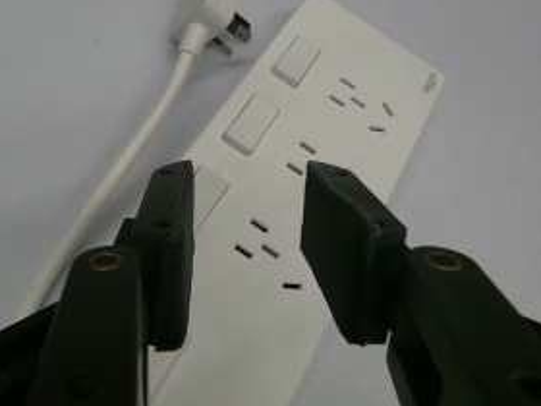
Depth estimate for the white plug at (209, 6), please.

7.4 inches

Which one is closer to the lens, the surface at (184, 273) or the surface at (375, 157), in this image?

the surface at (184, 273)

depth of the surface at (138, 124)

7.6 inches

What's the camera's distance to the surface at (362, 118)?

8.0 inches

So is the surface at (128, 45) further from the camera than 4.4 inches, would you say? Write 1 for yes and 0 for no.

1

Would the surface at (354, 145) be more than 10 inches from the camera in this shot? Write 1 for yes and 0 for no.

0

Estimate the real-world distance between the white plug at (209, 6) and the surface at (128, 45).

1.9 inches

